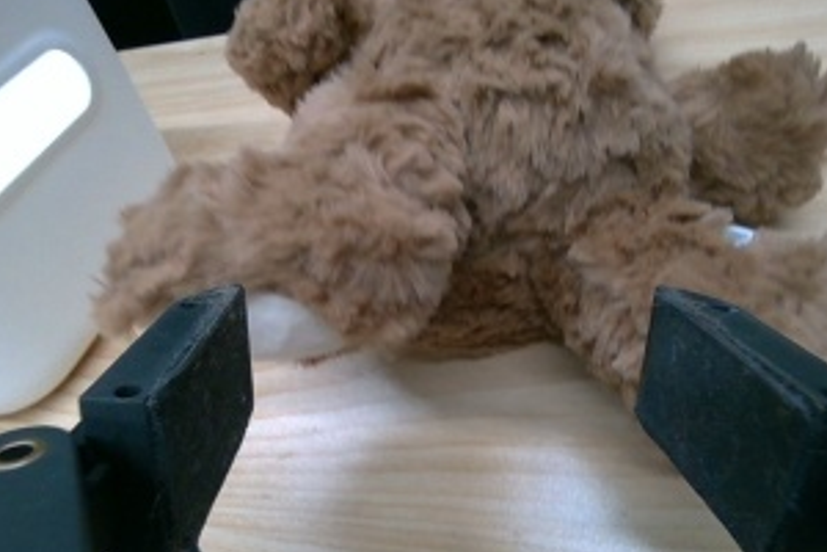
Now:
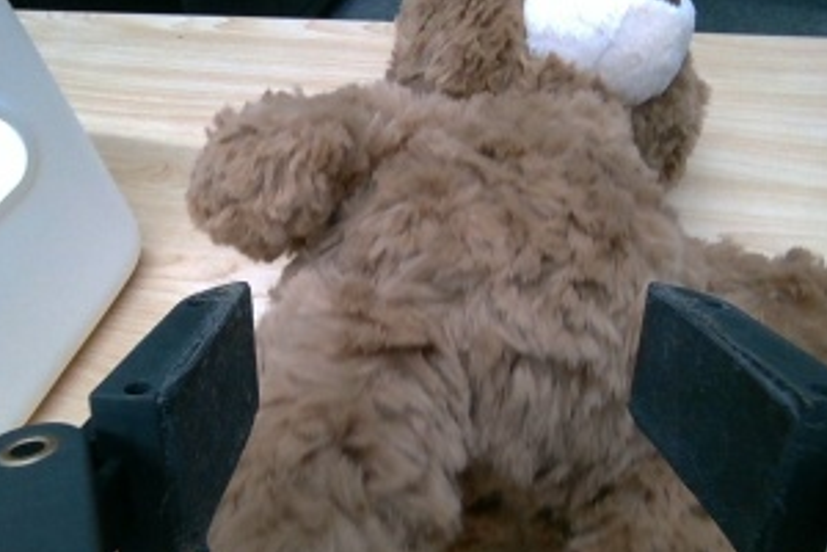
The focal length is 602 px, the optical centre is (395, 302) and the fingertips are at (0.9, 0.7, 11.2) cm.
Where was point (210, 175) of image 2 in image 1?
[244, 23]
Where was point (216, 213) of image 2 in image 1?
[251, 51]
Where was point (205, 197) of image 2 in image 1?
[241, 43]
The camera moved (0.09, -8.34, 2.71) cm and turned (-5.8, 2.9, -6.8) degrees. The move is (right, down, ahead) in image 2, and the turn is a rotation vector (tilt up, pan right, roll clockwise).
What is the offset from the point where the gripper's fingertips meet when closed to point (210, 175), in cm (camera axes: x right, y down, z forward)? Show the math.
Match in image 1: (244, 23)
Lens distortion: small
With the camera's turn undone = (244, 23) rotated by (5.8, -2.9, 6.8) degrees = (242, -79)
Parallax in y = -79 - 175 = -254 px
Pixels from centre = -79 - 302 = -381 px
Depth = (focal length · move down - pixels from centre · move ahead) / parallax = (602 · (-8.34) - (-381) · 2.71) / (-254) = (-5020.68 - (-1032.51)) / (-254) = -3988.17 / (-254) = 15.7 cm
Right of the camera = (x - centre x) · depth / focal length = (210 - 395) · 15.7 / 602 = -4.8 cm
Down from the camera = (y - centre y) · depth / focal length = (175 - 302) · 15.7 / 602 = -3.3 cm
From the fingertips = (right, down, depth) - fingertips = (-4.8, -3.3, 15.7) - (0.9, 0.7, 11.2) = (-5.7, -4.0, 4.5) cm
Between the fingers? no
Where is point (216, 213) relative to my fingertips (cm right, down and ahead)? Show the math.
Match in image 1: (251, 51)
Lens distortion: small
With the camera's turn undone = (251, 51) rotated by (5.8, -2.9, 6.8) degrees = (247, -46)
Parallax in y = -46 - 213 = -259 px
Pixels from centre = -46 - 302 = -348 px
Depth = (focal length · move down - pixels from centre · move ahead) / parallax = (602 · (-8.34) - (-348) · 2.71) / (-259) = (-5020.68 - (-943.08)) / (-259) = -4077.6 / (-259) = 15.7 cm
Right of the camera = (x - centre x) · depth / focal length = (216 - 395) · 15.7 / 602 = -4.7 cm
Down from the camera = (y - centre y) · depth / focal length = (213 - 302) · 15.7 / 602 = -2.3 cm
From the fingertips = (right, down, depth) - fingertips = (-4.7, -2.3, 15.7) - (0.9, 0.7, 11.2) = (-5.6, -3.0, 4.5) cm
Between the fingers? no
